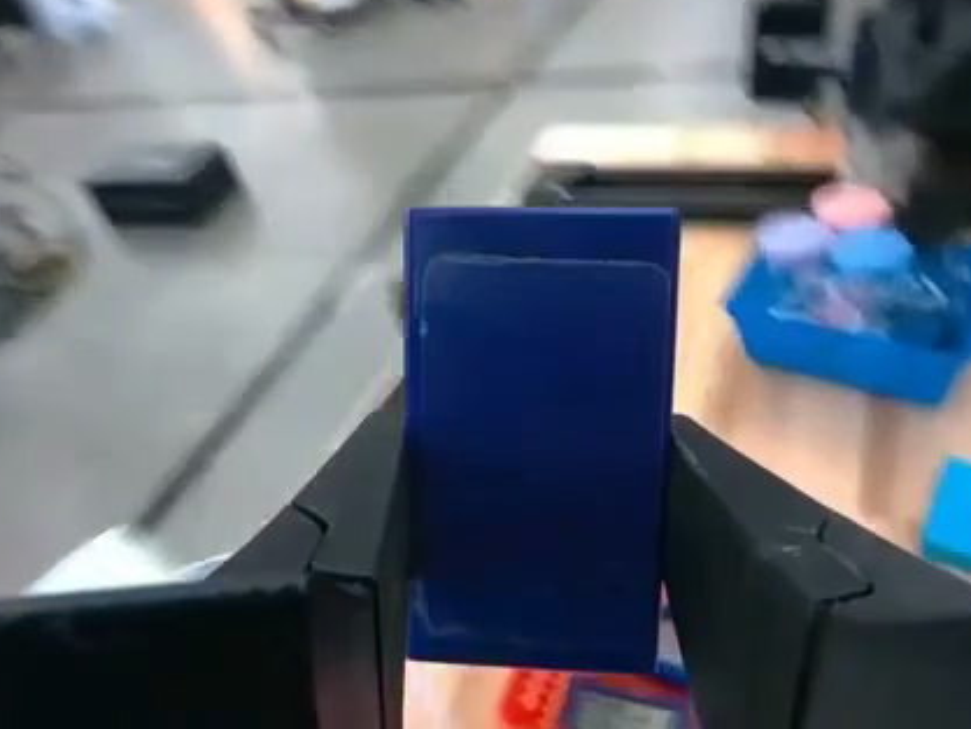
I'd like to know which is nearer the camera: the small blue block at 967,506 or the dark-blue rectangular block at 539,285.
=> dark-blue rectangular block
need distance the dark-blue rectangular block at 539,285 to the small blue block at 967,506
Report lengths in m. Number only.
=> 0.413
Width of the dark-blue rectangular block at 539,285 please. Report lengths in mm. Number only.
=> 32
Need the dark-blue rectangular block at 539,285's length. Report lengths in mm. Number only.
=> 59
